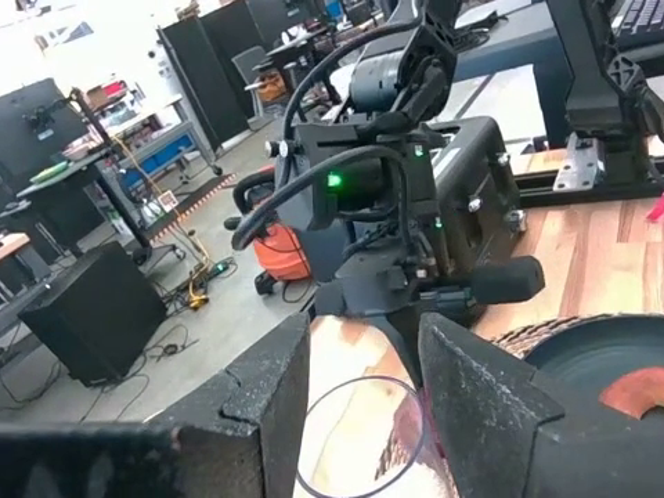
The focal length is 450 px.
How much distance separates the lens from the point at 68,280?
7.470 ft

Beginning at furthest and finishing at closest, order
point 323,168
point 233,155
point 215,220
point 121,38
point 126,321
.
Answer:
point 233,155, point 121,38, point 215,220, point 126,321, point 323,168

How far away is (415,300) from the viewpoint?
0.362 meters

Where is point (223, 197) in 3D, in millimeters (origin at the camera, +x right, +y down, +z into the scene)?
(-1054, -501, 4332)

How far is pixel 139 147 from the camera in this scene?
183.82 inches

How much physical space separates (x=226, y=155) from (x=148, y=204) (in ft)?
6.357

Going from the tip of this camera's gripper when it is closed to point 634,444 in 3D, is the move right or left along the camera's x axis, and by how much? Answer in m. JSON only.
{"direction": "right", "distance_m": 0.020}

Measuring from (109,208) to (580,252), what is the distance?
3624mm

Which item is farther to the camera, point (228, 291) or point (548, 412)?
point (228, 291)

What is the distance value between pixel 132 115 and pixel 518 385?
5.250m

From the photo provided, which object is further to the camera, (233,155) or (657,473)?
(233,155)

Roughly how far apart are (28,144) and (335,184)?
349.4 cm

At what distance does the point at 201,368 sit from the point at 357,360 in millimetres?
1793

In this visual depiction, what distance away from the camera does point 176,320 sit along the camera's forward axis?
266.7cm

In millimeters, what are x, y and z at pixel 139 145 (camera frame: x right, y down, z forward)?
(-2040, -1087, 4691)

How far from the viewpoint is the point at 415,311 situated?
37.6cm

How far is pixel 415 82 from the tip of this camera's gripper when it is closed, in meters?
0.268

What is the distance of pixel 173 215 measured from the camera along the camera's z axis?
152.15 inches

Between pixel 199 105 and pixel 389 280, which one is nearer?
pixel 389 280

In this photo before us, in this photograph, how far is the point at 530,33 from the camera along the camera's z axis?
90.4 centimetres

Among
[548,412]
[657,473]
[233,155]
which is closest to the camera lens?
[657,473]

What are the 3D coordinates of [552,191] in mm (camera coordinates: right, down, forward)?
(311, -81, 635)

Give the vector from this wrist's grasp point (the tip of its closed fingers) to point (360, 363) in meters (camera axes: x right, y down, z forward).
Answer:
(0.025, 0.117, 0.428)

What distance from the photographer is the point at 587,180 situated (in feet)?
2.018

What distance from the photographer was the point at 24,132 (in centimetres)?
302.5

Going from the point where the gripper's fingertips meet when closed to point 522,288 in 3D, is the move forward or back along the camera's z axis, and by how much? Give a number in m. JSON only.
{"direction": "forward", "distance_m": 0.197}

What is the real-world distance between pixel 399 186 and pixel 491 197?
25.0cm
